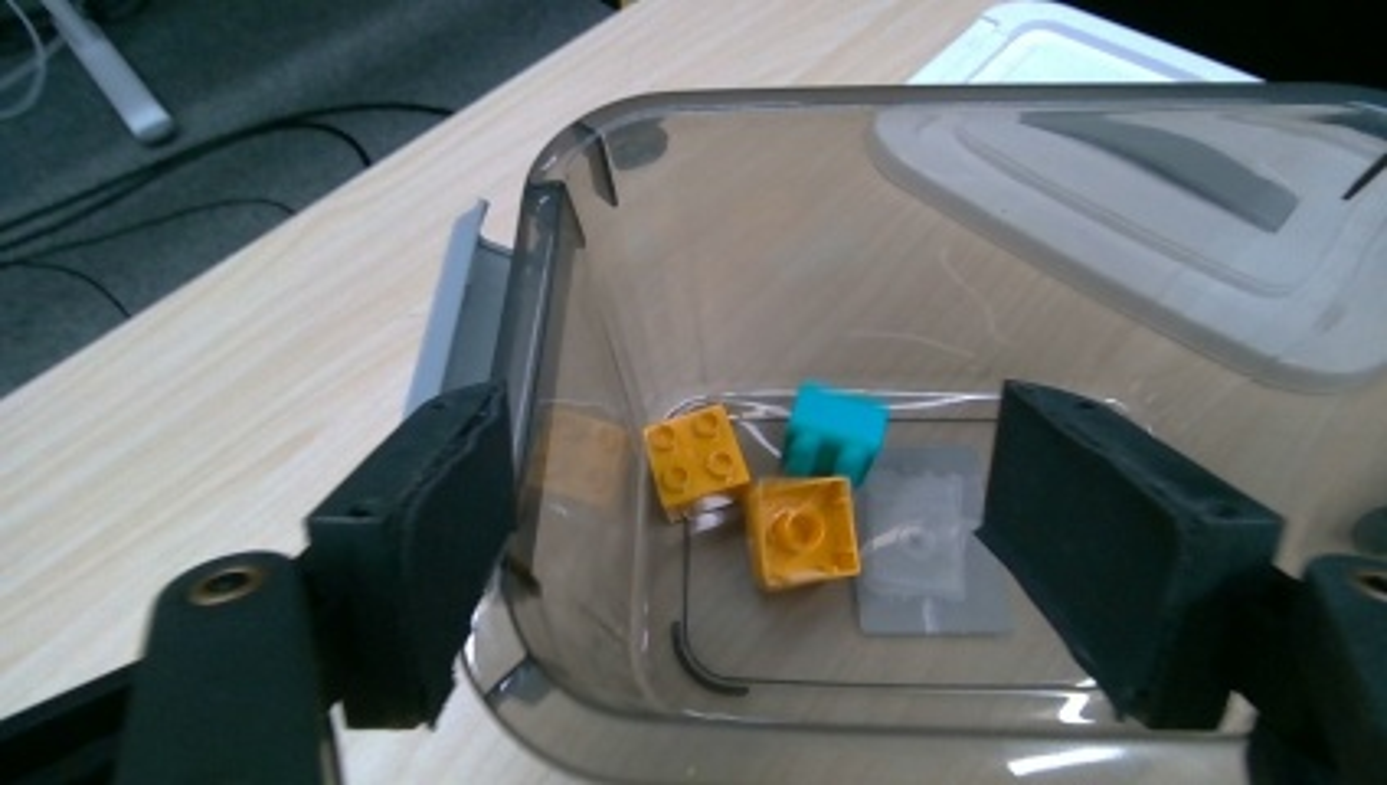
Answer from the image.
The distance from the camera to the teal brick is 23.1 cm.
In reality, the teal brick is 3.2 cm wide.
